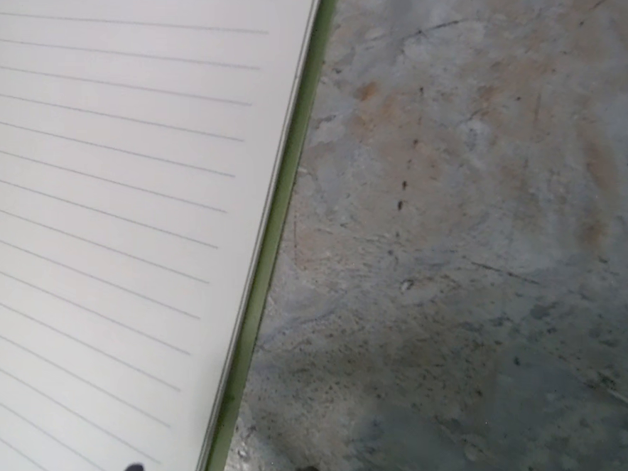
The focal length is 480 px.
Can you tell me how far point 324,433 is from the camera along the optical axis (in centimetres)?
12.1

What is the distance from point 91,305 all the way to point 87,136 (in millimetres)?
50

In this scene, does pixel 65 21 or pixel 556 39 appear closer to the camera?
pixel 556 39

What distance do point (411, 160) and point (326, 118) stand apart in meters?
0.023

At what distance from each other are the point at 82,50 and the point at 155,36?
0.027 meters

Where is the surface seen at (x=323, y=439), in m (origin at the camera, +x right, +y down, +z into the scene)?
(0.001, 0.046, 0.121)

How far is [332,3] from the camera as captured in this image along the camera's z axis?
0.130 meters

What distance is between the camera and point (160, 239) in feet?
0.431

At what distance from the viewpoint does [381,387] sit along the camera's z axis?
0.120m

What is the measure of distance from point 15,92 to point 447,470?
0.165 metres

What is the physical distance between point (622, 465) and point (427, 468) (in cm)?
3.6

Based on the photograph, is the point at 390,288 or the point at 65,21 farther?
the point at 65,21

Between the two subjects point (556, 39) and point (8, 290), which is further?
point (8, 290)

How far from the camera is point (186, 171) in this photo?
0.432ft

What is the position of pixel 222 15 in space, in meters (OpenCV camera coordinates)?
(-0.027, -0.059, 0.134)

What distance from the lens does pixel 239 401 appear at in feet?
0.412

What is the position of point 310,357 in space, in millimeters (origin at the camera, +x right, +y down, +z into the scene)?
(-2, 28, 124)

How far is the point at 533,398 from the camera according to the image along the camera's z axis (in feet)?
0.374

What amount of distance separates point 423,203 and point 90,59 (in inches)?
4.28

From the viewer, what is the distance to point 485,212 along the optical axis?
4.69 inches

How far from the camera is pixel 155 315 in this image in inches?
5.08
